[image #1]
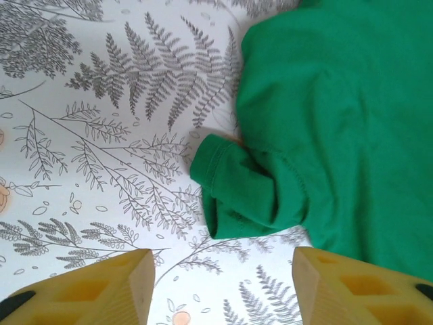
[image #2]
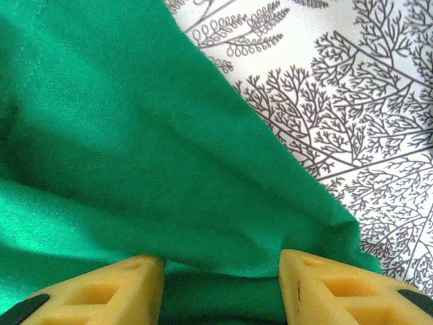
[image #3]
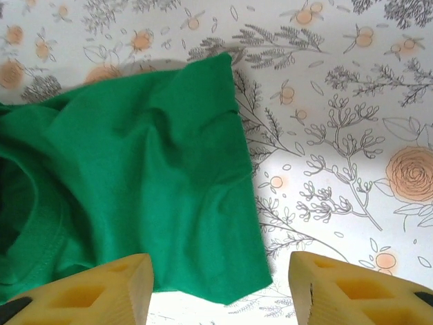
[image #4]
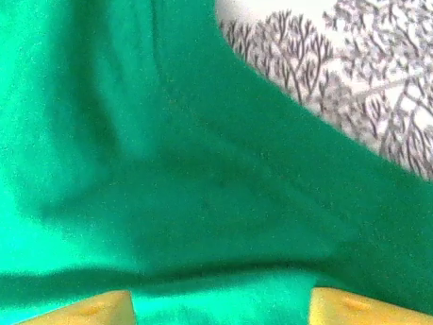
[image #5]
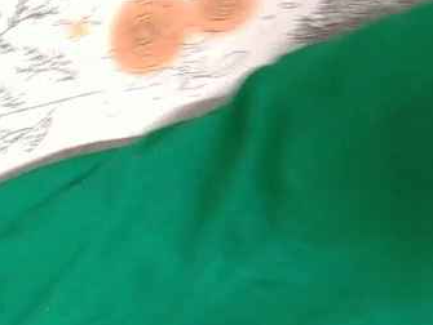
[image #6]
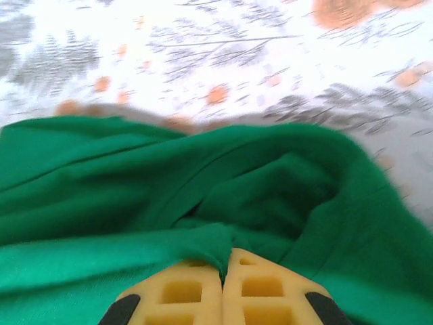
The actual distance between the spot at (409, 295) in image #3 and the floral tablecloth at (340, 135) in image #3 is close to 15.4 cm.
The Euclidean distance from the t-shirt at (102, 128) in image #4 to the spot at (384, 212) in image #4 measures 8.0 cm.
